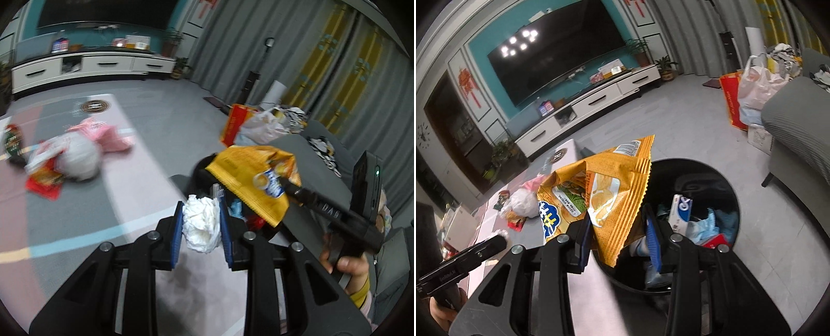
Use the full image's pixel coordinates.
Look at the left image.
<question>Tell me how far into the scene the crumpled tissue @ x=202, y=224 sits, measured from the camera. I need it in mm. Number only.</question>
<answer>101</answer>
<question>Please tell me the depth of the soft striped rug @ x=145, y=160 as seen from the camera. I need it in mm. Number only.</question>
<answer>287</answer>
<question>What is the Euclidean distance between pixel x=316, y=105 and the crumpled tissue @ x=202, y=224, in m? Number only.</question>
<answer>1.897</answer>
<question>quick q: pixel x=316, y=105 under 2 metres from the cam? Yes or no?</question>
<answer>yes</answer>
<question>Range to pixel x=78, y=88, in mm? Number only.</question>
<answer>1107</answer>
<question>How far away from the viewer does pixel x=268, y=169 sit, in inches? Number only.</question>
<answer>6.8</answer>
